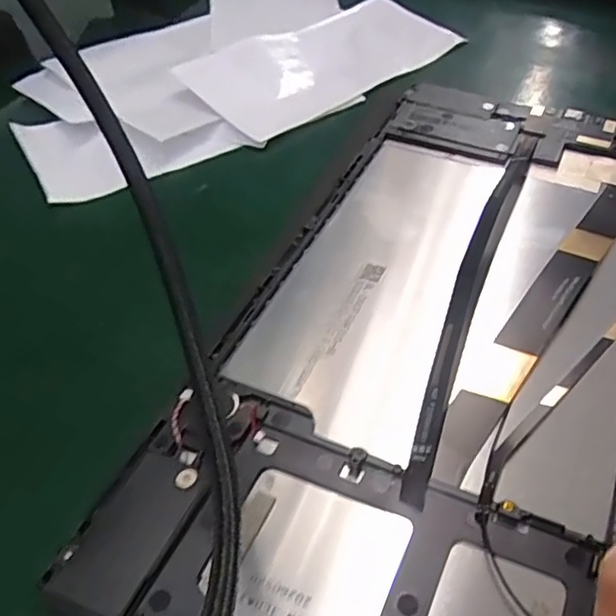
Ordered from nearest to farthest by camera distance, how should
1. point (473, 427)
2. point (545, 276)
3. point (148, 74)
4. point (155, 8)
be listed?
1. point (473, 427)
2. point (545, 276)
3. point (148, 74)
4. point (155, 8)

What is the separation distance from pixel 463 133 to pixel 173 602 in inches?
7.74

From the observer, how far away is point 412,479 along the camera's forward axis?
15.1cm

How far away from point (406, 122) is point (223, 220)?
0.087 metres

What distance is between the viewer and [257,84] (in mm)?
327

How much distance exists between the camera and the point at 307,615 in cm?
13.6

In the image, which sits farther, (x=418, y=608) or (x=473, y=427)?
(x=473, y=427)

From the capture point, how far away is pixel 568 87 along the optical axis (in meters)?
0.318

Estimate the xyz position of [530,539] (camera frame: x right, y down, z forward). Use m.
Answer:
(0.054, 0.056, 0.139)

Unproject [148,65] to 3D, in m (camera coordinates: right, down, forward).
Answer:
(-0.082, -0.129, 0.349)

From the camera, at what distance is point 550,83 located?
0.320 meters

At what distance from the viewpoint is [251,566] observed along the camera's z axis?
146 mm

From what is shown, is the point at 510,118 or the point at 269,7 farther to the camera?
the point at 269,7

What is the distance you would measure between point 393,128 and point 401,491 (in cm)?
15.8

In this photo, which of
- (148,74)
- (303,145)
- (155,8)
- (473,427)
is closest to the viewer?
(473,427)

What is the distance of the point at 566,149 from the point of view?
0.235 m

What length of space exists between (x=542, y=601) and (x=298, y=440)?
72 mm

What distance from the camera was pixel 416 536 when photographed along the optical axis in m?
0.145

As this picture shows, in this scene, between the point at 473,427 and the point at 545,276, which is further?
the point at 545,276

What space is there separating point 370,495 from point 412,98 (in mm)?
183

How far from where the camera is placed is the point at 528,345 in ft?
0.569

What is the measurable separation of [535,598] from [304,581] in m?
0.053

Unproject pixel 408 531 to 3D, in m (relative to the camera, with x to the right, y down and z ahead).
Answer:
(0.025, 0.055, 0.146)
